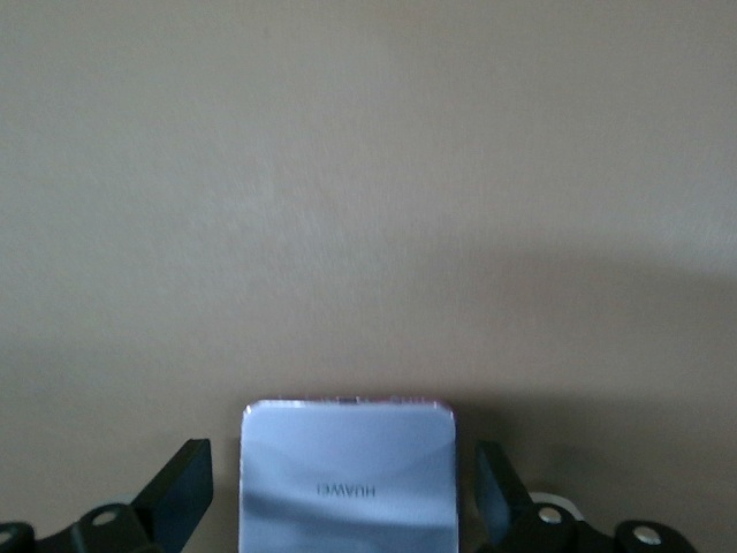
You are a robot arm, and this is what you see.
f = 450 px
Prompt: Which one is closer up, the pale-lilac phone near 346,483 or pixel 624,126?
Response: The pale-lilac phone near 346,483.

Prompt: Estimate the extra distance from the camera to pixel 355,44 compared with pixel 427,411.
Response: ~32 mm.

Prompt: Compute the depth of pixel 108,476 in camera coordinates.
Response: ~170 mm.

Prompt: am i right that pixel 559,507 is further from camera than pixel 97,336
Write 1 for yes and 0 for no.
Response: 0

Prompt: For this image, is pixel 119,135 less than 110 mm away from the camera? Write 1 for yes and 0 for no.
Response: 0

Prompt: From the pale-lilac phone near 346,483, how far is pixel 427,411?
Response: ~36 mm.

